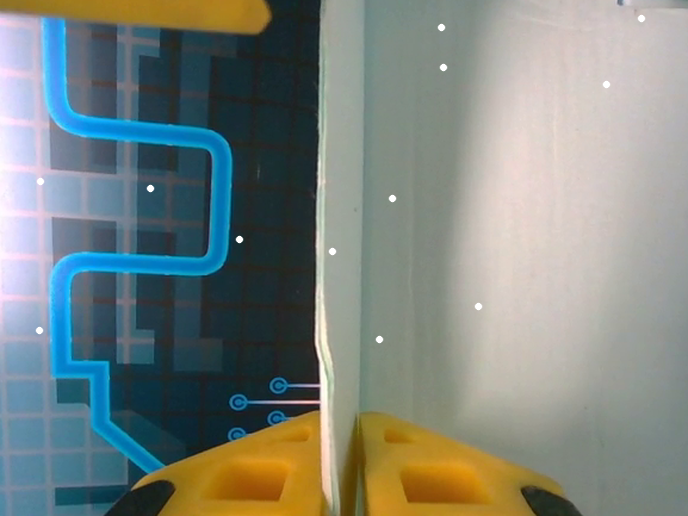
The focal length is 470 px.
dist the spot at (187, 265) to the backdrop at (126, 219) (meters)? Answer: 0.07 m
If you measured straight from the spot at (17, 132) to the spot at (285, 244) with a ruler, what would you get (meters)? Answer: 0.24 m
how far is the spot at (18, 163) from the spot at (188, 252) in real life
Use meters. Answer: 0.15 m
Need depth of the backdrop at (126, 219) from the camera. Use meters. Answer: 0.41 m
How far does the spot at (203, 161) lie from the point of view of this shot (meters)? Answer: 0.41 m
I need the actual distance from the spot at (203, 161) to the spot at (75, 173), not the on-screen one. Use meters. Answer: 0.11 m
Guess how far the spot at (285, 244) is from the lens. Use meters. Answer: 0.44 m
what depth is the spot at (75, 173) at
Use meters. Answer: 0.39 m
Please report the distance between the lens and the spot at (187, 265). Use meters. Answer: 0.43 m
